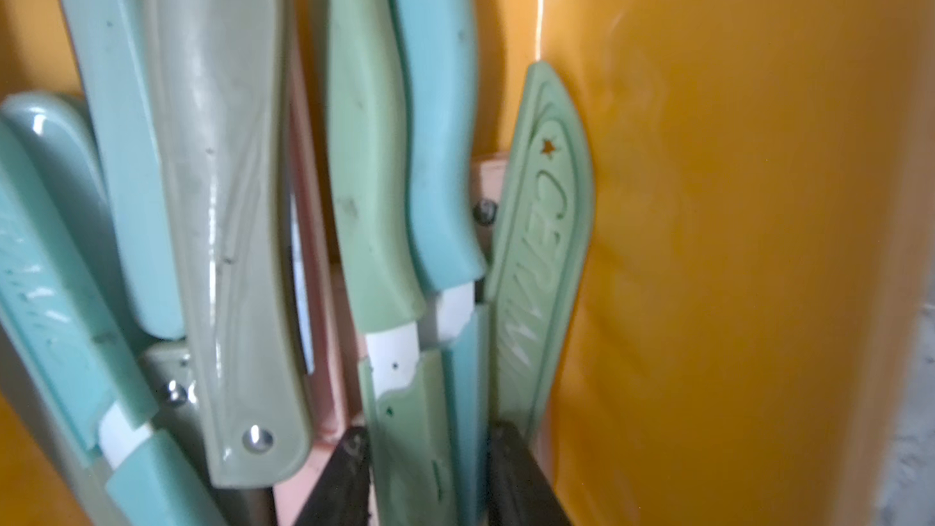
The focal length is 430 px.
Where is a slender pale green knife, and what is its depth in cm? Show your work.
Location: (545, 223)
Edge pixels: (493, 243), (584, 261)
Size in the image = √((584 - 493)² + (261 - 243)²) = 93 px
Actual size ≈ 1.9 cm
Depth = focal length × actual size / size in the image = 430 × 1.9 / 93 = 8.8 cm
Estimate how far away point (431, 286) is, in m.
0.08
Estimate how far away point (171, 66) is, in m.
0.07
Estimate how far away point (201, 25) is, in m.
0.07
